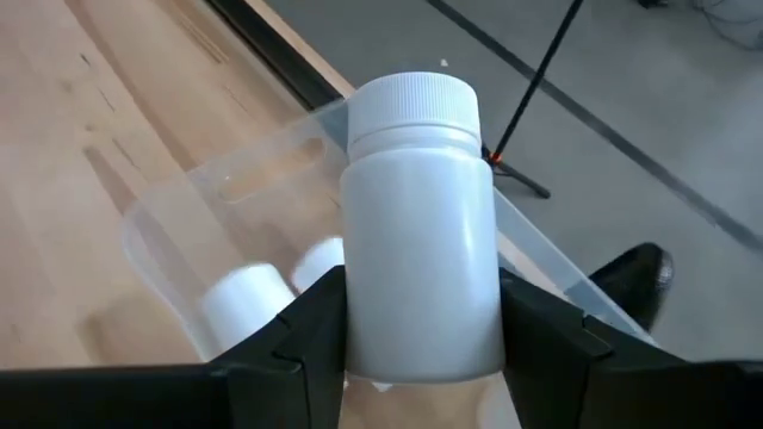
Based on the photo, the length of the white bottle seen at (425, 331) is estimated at 7.0 cm.
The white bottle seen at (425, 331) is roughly 3.6 cm across.
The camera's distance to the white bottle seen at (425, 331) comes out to 8.2 cm.
